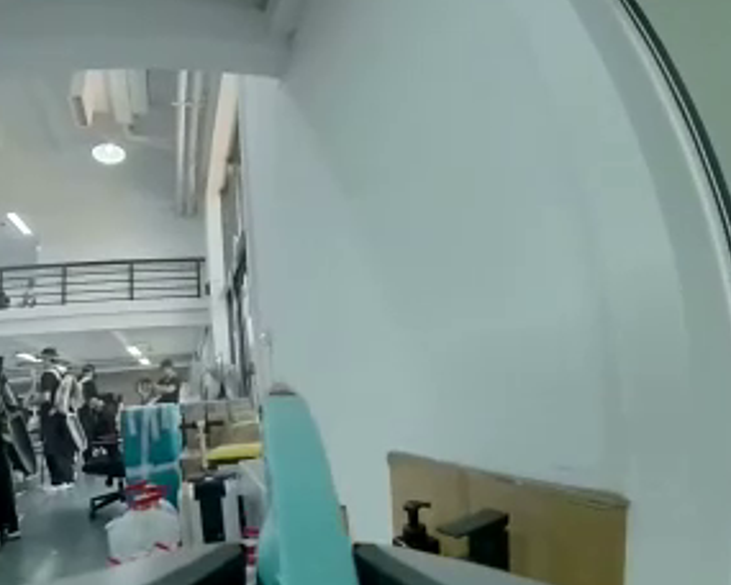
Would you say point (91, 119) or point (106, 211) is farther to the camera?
point (106, 211)

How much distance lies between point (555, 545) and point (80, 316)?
22.070 feet

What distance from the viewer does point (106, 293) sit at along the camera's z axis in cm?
539.8

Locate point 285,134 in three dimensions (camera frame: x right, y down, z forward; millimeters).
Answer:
(-350, -737, 1749)

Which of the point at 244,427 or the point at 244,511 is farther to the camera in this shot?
the point at 244,427

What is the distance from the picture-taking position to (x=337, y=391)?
4.065 feet

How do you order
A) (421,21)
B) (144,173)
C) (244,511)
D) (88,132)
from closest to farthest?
(421,21)
(244,511)
(88,132)
(144,173)

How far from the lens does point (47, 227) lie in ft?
16.207

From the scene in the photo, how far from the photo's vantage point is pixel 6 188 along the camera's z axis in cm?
451.9

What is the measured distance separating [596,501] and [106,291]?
6664mm

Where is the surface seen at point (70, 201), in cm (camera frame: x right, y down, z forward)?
(-445.4, -159.4, 502.1)

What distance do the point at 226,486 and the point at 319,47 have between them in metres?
1.710

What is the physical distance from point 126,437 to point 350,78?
92.46 inches

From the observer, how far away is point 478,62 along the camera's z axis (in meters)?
0.672

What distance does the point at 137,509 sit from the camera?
1.150 meters

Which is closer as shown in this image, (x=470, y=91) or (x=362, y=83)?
(x=470, y=91)

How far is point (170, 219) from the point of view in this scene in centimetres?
576.7

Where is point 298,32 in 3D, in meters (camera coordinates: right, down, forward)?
(-0.256, -1.141, 1.564)

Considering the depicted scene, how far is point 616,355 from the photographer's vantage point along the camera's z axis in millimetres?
436

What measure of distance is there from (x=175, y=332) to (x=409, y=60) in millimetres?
5941

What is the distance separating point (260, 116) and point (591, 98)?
214.5 centimetres

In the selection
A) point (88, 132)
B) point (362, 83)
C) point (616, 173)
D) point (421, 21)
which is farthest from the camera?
point (88, 132)

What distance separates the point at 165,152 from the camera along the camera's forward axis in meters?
5.485
